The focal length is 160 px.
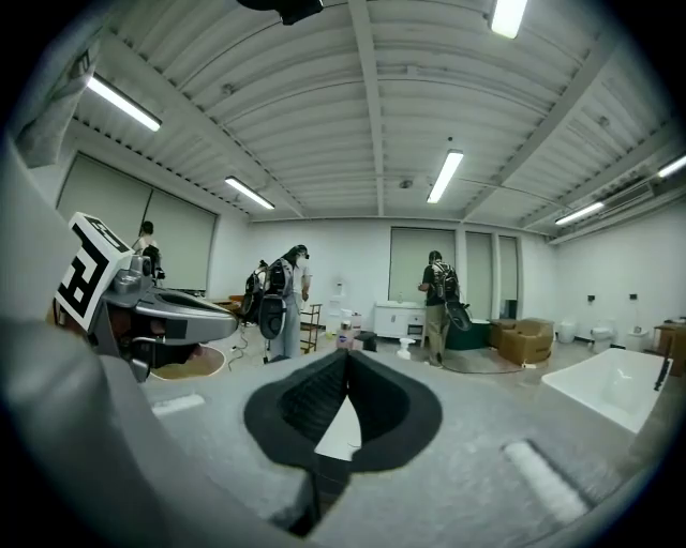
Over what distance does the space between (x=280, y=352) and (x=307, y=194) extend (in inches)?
115.43

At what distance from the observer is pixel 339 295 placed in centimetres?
352.4

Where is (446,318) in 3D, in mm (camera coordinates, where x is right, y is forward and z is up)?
(1474, 2130, -729)

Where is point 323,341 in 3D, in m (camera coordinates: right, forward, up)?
(-0.439, 2.870, -1.363)

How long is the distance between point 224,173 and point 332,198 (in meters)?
2.21

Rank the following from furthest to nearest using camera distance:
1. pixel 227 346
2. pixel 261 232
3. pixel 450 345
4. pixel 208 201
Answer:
pixel 261 232
pixel 208 201
pixel 450 345
pixel 227 346

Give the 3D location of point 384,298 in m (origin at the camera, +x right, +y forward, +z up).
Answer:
(0.835, 3.523, -0.641)

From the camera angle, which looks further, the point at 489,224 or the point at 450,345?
the point at 489,224

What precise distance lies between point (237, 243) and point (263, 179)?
8.184 ft

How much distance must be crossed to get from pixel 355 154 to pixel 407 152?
2.356 ft

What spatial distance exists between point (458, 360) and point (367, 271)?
2.49 meters

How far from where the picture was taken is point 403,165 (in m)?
2.10

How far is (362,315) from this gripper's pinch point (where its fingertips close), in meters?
3.57

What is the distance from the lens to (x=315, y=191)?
3.02 metres

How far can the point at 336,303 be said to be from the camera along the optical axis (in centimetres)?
346.6

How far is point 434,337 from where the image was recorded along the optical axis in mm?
2149

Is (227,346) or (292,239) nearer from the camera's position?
(227,346)

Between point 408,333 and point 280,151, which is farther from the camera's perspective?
point 408,333

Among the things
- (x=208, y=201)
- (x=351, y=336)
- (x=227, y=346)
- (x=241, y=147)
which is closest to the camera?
(x=351, y=336)

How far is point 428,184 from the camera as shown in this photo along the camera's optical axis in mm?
2460

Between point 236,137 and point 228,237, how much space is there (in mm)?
2892

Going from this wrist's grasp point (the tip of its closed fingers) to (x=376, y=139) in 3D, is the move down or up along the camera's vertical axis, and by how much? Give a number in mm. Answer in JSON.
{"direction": "up", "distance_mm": 1494}

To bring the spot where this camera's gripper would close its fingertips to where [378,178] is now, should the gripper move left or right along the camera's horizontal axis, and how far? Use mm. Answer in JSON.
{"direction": "right", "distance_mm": 487}

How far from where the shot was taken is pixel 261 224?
4337 millimetres

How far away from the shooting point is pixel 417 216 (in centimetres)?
337.2

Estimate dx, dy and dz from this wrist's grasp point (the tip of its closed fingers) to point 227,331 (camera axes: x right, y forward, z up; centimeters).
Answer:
(-13.7, 5.8, -2.2)

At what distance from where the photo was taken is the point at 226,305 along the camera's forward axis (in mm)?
3248
